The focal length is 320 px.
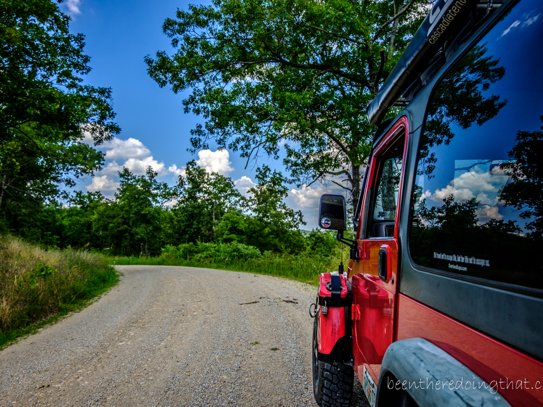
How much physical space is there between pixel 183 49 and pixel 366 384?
1307cm

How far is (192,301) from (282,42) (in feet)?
31.1

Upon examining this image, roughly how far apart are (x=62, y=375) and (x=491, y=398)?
180 inches

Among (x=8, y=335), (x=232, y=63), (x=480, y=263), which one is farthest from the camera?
(x=232, y=63)

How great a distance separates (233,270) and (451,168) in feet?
49.8

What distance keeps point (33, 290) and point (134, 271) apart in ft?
28.1

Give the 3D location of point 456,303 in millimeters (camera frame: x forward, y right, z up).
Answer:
(1115, 653, -352)

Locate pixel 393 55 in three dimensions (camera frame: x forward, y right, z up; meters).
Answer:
(10.50, 4.06, 4.92)

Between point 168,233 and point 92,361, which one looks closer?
point 92,361

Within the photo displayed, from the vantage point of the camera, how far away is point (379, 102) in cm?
231

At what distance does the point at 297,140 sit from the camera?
13956 millimetres

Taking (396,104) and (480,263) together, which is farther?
(396,104)

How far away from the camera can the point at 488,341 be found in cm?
95

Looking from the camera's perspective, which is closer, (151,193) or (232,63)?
(232,63)

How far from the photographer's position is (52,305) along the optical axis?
7.09 m

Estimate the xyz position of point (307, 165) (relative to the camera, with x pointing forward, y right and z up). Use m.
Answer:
(15.49, 1.75, 1.88)

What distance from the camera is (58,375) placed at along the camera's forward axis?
3830 millimetres

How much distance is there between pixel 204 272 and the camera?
45.1ft

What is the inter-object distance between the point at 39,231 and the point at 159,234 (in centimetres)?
1920

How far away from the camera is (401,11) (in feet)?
33.0

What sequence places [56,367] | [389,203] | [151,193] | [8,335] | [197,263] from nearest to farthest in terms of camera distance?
[389,203] → [56,367] → [8,335] → [197,263] → [151,193]

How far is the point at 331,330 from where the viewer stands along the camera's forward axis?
101 inches

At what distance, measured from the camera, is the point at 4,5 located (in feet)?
35.6
